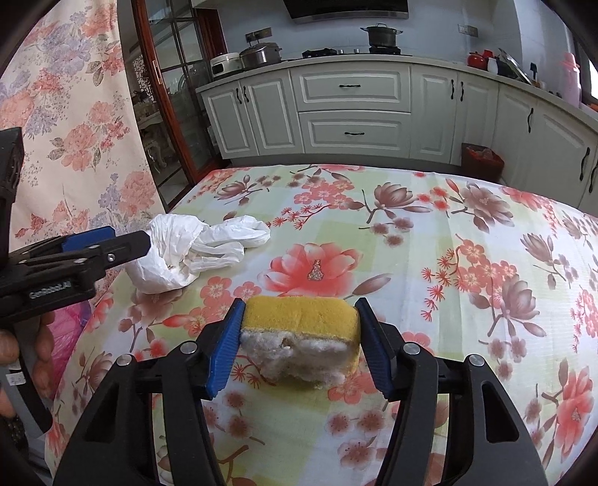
Question: Need depth of the spot at pixel (224, 62) from the camera. I need it in centimeters. Leave out the unit.
Answer: 130.7

Question: Need depth of the spot at pixel (227, 413) from the camera. I need it in centimeters. Leave out the unit.
Answer: 11.8

Question: Need depth of the spot at pixel (451, 182) from the camera. I need it in centimeters. Leave out the unit.
Answer: 24.6

Question: Need depth of the spot at pixel (477, 284) from the camera. I need it in centimeters. Leave out the unit.
Answer: 14.7

Question: Need depth of the spot at pixel (149, 93) from the camera. I need it in centimeters. Leave out the unit.
Answer: 115.2

Question: Need depth of the spot at pixel (363, 154) from the camera. I need it in centimeters. Leave out the unit.
Answer: 141.6

Question: Estimate the camera's range to the spot at pixel (173, 387). I need it in centimeters. Leave out the unit.
Answer: 5.2

Question: Based on this photo, what's the distance between the spot at pixel (451, 182) and the spot at pixel (477, 284) in centimeters? Leave out the unit.
Answer: 16.0

